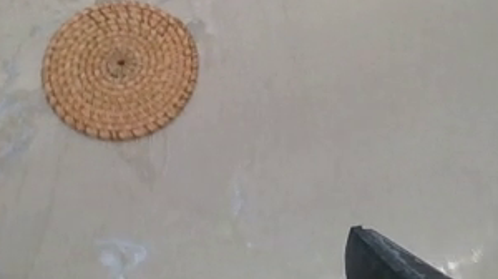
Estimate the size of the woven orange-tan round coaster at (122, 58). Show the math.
Actual span ≈ 10.5 cm
Edges: (43, 70), (196, 70)
Span in the image = 196 − 43 = 153 px
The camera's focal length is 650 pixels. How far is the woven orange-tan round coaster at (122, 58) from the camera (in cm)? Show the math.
Depth = focal length × actual span ÷ span in the image = 650 × 10.5 ÷ 153 = 44.6 cm
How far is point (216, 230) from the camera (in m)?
0.41
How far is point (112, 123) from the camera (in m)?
0.43
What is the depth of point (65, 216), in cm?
41.2
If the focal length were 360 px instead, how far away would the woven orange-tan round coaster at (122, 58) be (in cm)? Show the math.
Depth = focal length × actual span ÷ span in the image = 360 × 10.5 ÷ 153 = 24.7 cm
